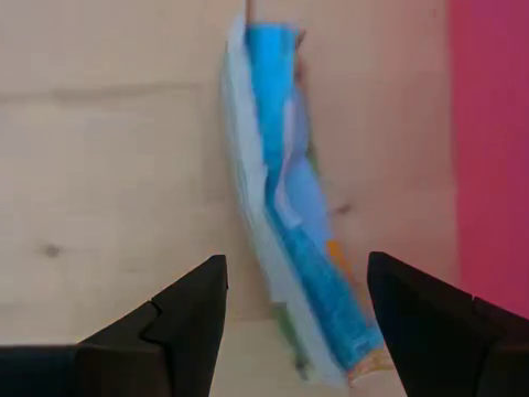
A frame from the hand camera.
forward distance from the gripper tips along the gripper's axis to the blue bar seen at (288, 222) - 0.7 centimeters
